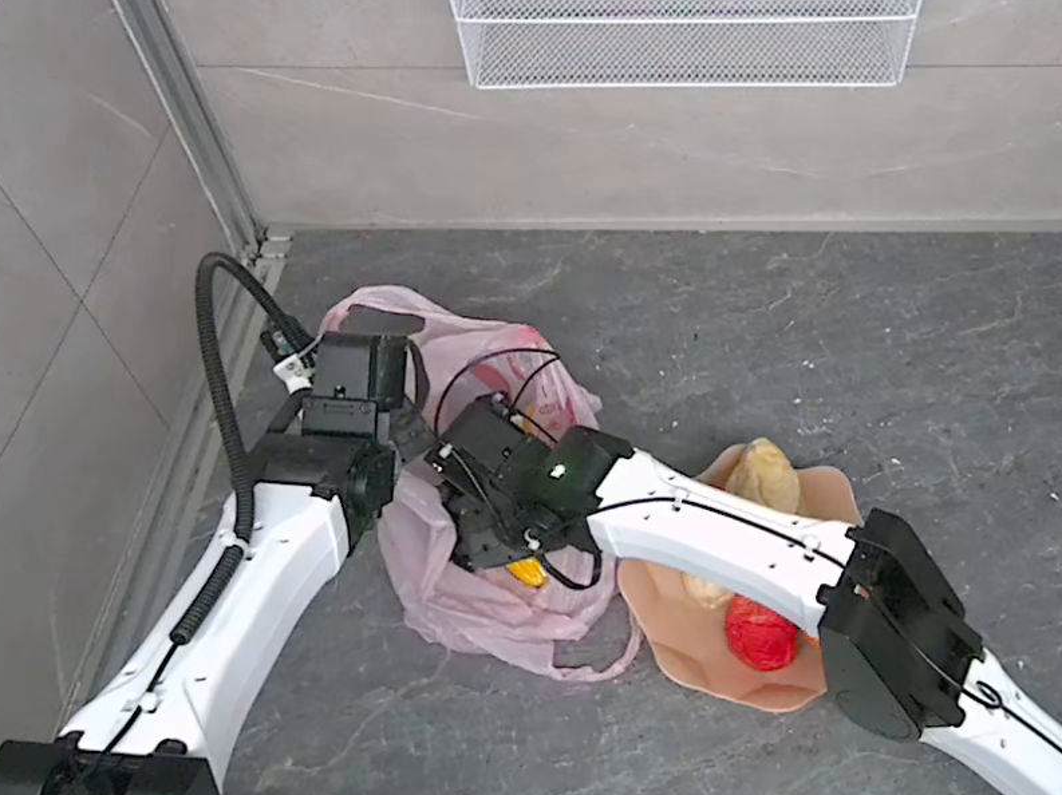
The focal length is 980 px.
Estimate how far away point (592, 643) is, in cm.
89.0
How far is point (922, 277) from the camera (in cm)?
119.2
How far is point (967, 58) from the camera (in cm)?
108.1
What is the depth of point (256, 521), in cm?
54.9
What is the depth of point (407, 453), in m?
0.782
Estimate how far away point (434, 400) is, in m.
0.720
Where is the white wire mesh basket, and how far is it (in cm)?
(535, 11), 102.3 cm
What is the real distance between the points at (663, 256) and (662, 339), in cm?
12.9
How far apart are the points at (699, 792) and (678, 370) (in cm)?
43.8
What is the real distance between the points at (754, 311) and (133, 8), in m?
0.731
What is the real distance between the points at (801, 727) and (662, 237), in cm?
60.7
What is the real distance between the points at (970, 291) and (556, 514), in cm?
68.3
